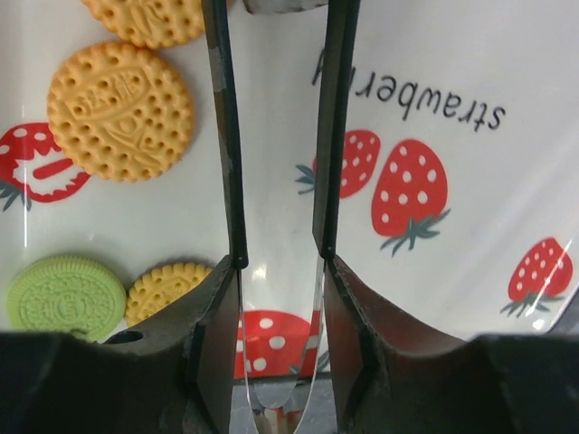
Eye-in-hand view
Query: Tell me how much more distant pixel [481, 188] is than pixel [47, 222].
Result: 2.6 inches
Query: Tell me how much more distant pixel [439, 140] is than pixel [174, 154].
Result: 1.9 inches
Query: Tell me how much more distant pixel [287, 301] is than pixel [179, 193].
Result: 1.8 inches
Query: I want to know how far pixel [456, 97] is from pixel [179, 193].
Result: 5.4 inches
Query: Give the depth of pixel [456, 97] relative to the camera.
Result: 7.3 inches
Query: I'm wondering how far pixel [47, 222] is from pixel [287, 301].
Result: 4.6 inches
